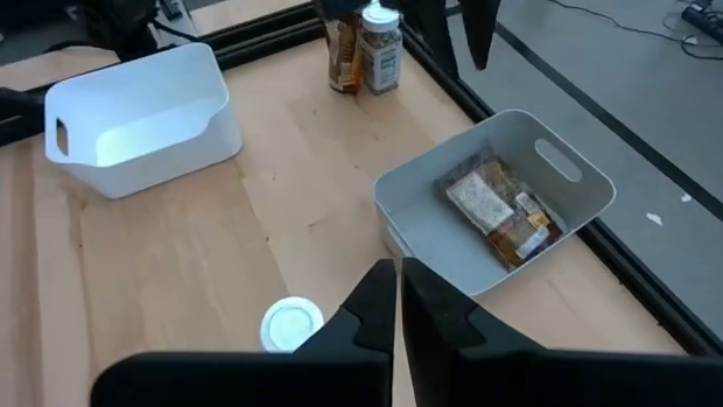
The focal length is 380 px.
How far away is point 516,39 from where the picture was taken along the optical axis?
192.4 cm

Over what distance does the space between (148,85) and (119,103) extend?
0.04m

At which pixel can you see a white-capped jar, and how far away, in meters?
(293,324), 0.258 meters

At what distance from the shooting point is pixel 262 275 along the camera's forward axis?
391 mm

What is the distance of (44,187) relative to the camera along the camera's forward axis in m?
0.46

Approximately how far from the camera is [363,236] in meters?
0.41

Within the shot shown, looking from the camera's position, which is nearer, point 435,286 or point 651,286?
point 435,286

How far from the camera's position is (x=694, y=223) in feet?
4.37

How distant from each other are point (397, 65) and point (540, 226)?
0.28m

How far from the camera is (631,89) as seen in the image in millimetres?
1705

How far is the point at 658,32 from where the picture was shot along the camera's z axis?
191.5 centimetres

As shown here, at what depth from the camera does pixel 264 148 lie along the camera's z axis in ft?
1.59

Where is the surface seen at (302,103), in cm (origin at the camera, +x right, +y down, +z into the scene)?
(-8.2, -14.0, 52.7)

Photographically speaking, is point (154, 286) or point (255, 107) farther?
point (255, 107)

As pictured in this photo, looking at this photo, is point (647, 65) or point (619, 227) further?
point (647, 65)

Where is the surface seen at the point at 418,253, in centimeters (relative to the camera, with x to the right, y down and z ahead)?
(5.9, 5.3, 39.7)

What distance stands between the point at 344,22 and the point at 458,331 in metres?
0.46

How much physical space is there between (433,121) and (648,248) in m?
1.22
